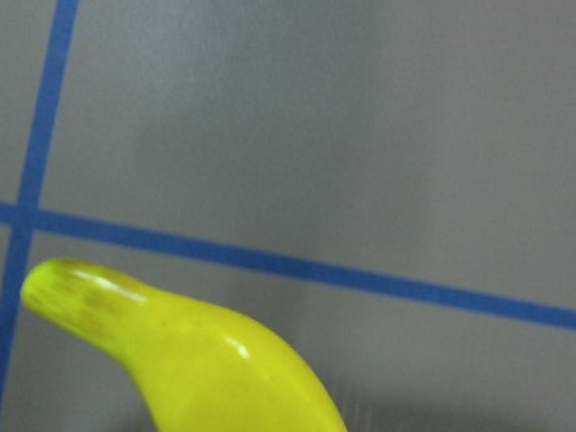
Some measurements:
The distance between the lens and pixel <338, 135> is 0.310 m.
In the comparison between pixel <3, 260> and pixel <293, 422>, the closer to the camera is pixel <293, 422>.
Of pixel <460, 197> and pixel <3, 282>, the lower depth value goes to pixel <3, 282>.
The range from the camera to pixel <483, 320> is 0.314 m.
